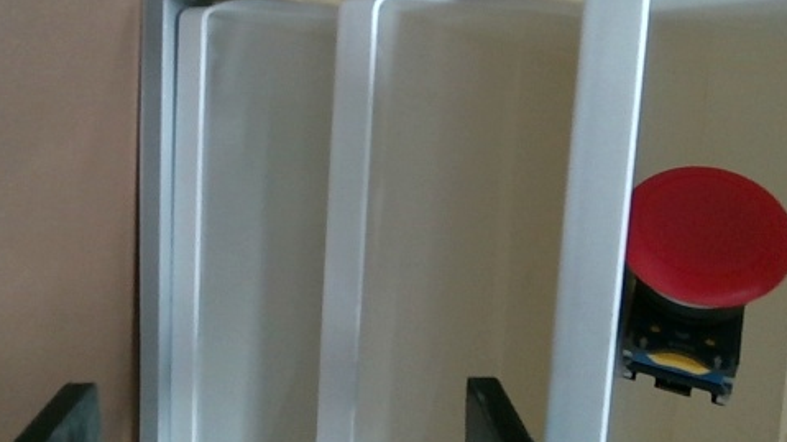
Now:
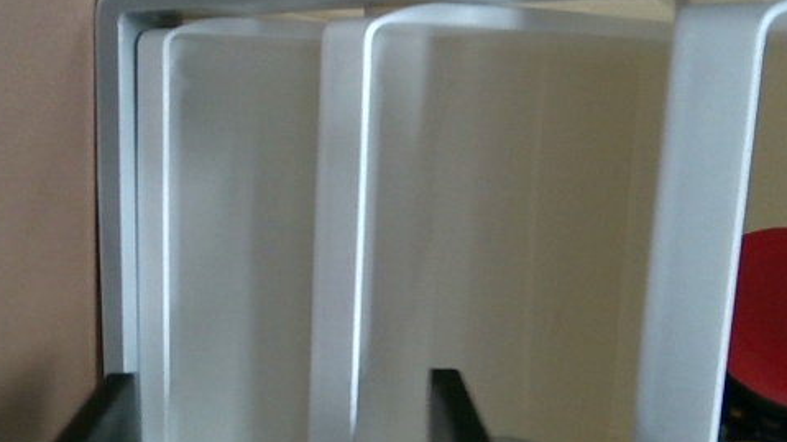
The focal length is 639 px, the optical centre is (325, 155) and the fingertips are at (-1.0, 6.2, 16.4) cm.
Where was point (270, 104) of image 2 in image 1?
[288, 69]
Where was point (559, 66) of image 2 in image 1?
[533, 41]
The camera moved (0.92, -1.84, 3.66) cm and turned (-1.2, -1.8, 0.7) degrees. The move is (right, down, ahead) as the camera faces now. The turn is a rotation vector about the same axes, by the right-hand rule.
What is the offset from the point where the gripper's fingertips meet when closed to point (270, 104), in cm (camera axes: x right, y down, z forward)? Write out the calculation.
Same point in image 1: (288, 69)
Lens distortion: small
Without the rotation = (288, 69) rotated by (1.2, 1.8, -0.7) degrees = (307, 56)
Disparity in y = 56 − 104 = -48 px
Pixels from centre = 56 − 155 = -99 px
Depth = (focal length × move down − pixels from centre × move ahead) / disparity = (639 × (-1.84) − (-99) × 3.66) / (-48) = (-1175.76 − (-362.34)) / (-48) = -813.42 / (-48) = 16.9 cm
Right of the camera = (x − centre x) × depth / focal length = (270 − 325) × 16.9 / 639 = -1.5 cm
Down from the camera = (y − centre y) × depth / focal length = (104 − 155) × 16.9 / 639 = -1.3 cm
From the fingertips = (right, down, depth) − fingertips = (-1.5, -1.3, 16.9) − (-1.0, 6.2, 16.4) = (-0.5, -7.5, 0.5) cm
If I closed now, would that point be between the fingertips? no
